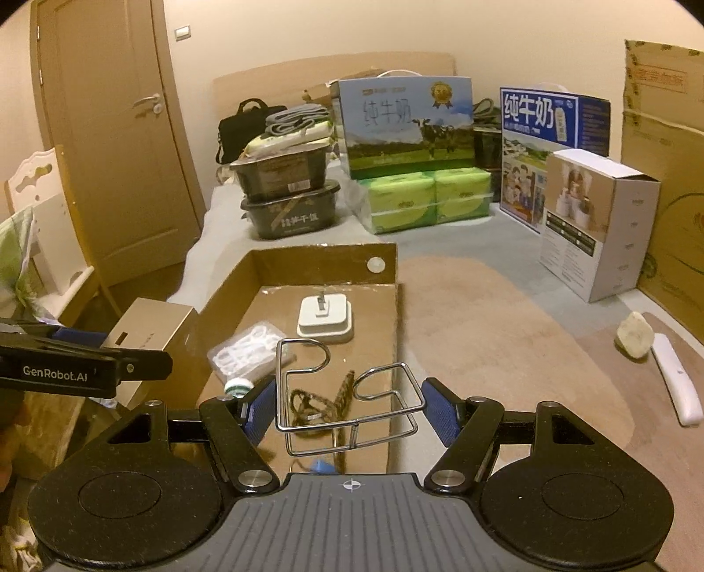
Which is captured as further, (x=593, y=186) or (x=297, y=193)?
(x=297, y=193)

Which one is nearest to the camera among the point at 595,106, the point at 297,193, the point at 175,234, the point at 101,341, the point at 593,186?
the point at 101,341

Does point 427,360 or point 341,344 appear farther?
point 341,344

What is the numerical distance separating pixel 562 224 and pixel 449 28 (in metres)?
1.761

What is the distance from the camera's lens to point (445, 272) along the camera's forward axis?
47.6 centimetres

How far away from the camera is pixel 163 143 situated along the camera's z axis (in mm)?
1401

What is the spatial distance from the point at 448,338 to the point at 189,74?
1771 mm

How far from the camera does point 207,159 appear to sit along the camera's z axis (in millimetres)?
1522

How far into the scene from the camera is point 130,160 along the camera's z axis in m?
1.394

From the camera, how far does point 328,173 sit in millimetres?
672

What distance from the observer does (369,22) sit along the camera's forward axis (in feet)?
4.169

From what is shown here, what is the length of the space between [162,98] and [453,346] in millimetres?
1818

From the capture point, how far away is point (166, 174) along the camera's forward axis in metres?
1.502

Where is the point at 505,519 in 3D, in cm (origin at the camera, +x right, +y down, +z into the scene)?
(2.6, 3.7, 4.3)

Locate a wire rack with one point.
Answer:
[353, 423]

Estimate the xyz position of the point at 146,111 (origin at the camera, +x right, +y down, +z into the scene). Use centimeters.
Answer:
(-108.7, -102.3, 127.2)

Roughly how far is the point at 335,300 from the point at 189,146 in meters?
1.594

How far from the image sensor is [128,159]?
138.5 cm
